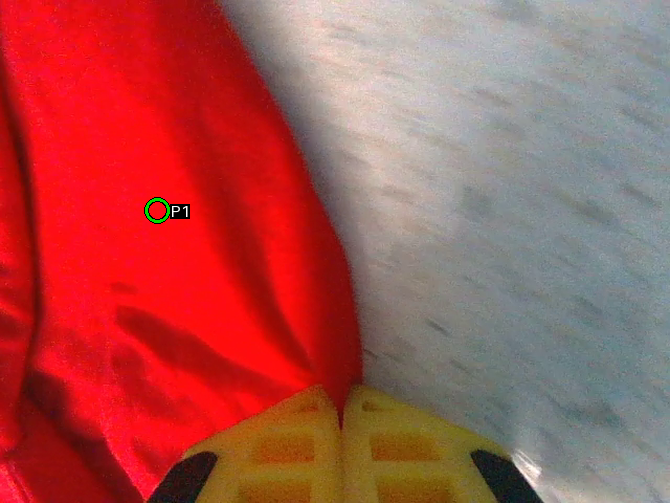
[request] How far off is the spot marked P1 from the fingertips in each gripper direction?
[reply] 5.0 centimetres left, 3.5 centimetres up and 3.6 centimetres forward, relative to the hand.
